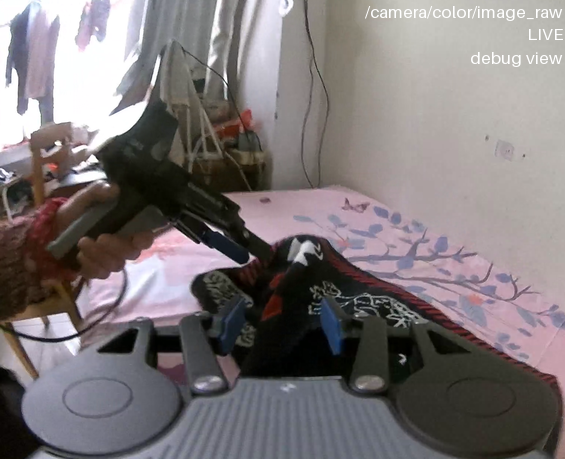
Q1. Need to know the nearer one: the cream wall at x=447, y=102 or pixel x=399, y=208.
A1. The cream wall at x=447, y=102.

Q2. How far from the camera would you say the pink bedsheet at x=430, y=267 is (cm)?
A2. About 40 centimetres.

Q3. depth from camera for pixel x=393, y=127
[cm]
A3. About 56 centimetres.

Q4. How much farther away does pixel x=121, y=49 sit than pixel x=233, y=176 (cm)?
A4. About 53 centimetres.

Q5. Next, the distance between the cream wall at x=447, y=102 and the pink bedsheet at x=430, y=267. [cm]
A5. About 32 centimetres.

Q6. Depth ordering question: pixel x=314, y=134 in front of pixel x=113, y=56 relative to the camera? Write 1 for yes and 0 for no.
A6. 1

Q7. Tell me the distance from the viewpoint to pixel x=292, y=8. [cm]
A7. About 62 centimetres.

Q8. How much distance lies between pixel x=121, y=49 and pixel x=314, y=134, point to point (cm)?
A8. About 165 centimetres.

